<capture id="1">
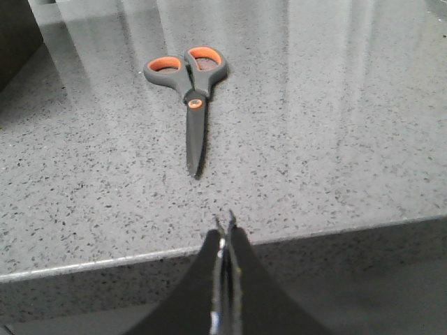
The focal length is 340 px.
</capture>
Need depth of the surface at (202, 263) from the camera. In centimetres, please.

9.0 cm

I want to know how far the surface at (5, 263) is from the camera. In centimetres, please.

17.0 cm

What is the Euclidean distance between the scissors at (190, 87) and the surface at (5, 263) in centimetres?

17.8 cm

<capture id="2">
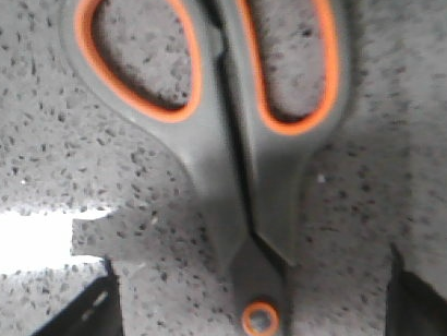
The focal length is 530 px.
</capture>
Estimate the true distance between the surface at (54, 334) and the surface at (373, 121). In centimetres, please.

10.8 cm

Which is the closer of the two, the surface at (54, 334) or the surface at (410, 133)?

the surface at (54, 334)

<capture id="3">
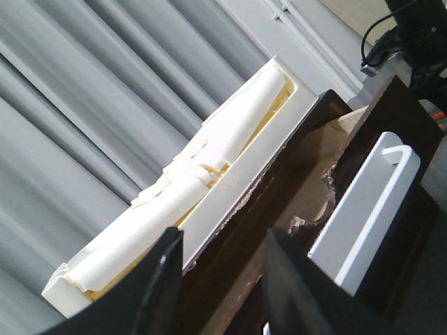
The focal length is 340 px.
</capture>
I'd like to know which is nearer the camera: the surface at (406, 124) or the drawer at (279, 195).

the surface at (406, 124)

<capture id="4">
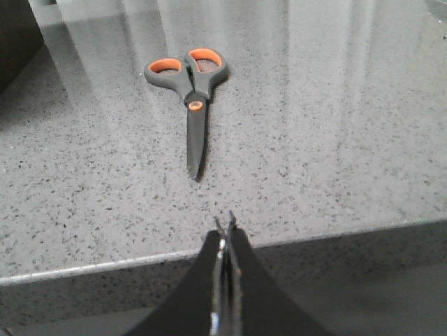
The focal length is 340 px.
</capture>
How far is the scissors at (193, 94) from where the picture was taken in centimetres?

28.2 cm

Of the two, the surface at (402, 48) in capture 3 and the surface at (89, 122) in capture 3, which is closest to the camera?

the surface at (402, 48) in capture 3

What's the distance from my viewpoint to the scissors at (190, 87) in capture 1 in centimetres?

28.4 cm

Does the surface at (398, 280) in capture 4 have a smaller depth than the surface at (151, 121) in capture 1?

yep

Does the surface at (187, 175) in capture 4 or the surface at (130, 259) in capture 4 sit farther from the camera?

the surface at (187, 175) in capture 4

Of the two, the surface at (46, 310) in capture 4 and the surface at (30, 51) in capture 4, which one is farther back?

the surface at (30, 51) in capture 4

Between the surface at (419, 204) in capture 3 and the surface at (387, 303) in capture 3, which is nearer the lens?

the surface at (387, 303) in capture 3

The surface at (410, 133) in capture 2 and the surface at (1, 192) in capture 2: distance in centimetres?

12.2 cm

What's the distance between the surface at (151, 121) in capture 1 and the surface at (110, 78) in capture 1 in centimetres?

10.6 cm

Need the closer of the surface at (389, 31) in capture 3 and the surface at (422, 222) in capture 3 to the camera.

the surface at (422, 222) in capture 3

